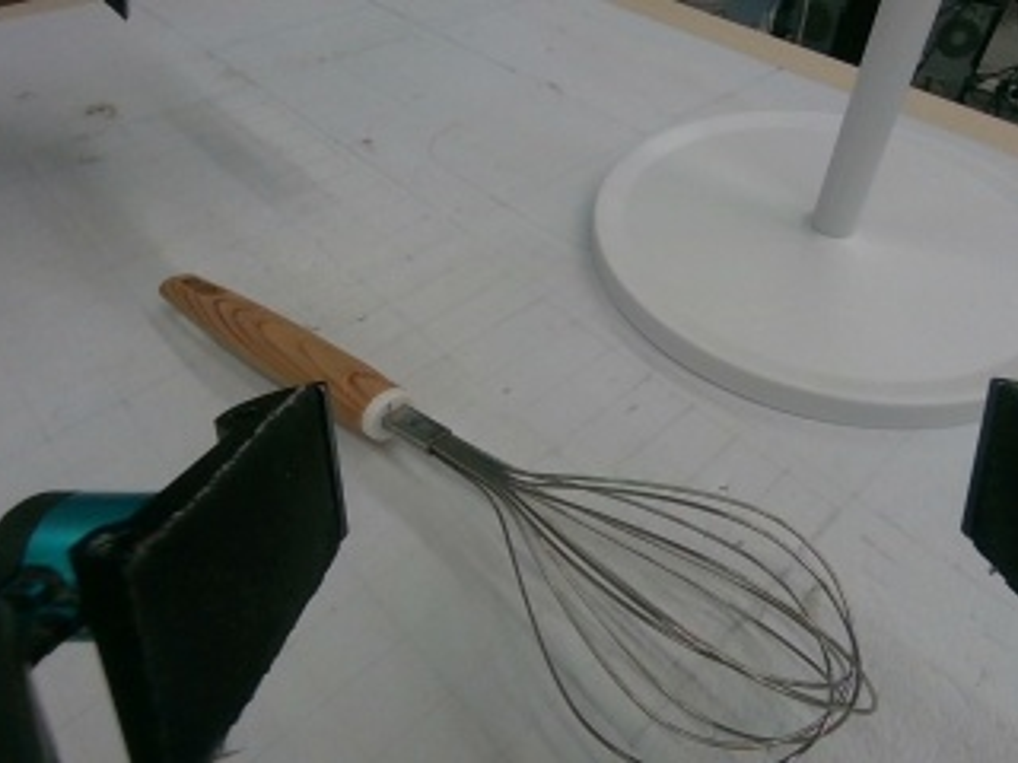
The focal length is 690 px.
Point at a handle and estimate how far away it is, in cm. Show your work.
Pixel: (262, 338)
Edges: (268, 373), (298, 325)
Size in pixels = √((298 - 268)² + (373 - 325)²) = 57 px
Real size ≈ 1.9 cm
Depth = focal length · real size / size in pixels = 690 · 1.9 / 57 = 23.0 cm
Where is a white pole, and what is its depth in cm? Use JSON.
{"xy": [895, 52], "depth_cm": 23.9}
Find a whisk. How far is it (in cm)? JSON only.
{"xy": [704, 659], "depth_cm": 17.9}
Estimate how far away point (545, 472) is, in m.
0.219
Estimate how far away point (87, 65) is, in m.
0.420
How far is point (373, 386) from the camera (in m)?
0.212
